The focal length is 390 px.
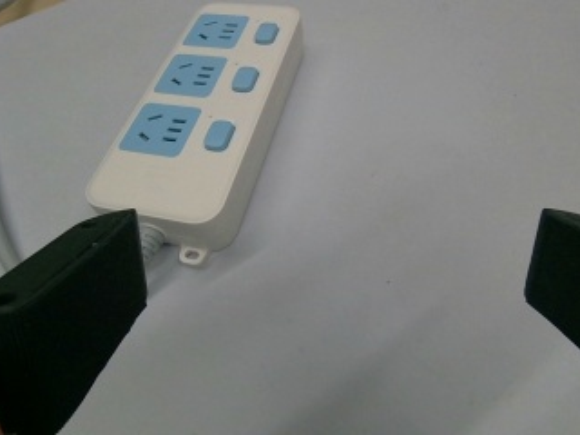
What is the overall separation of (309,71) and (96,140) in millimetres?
141

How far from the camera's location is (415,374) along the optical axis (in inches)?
6.12

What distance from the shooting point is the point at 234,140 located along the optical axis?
19.5cm

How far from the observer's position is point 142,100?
219mm

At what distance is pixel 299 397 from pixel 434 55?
0.729 ft

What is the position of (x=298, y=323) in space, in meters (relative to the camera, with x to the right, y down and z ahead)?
(0.004, 0.046, 0.172)

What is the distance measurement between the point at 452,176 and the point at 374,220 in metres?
0.05

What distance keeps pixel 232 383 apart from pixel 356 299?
6.3cm

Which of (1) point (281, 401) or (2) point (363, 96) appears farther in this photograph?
(2) point (363, 96)

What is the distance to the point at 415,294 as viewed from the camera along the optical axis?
0.17m

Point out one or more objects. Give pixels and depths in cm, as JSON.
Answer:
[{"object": "power strip", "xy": [198, 127], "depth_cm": 20.2}]

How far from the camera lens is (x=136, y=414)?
16.1cm

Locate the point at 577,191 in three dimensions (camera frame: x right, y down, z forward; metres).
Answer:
(0.144, -0.013, 0.189)

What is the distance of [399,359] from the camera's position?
0.522ft

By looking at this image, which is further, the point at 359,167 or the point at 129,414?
the point at 359,167

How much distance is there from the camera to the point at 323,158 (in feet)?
0.72

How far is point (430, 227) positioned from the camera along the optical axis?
18.9cm

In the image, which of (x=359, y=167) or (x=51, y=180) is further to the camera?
(x=51, y=180)
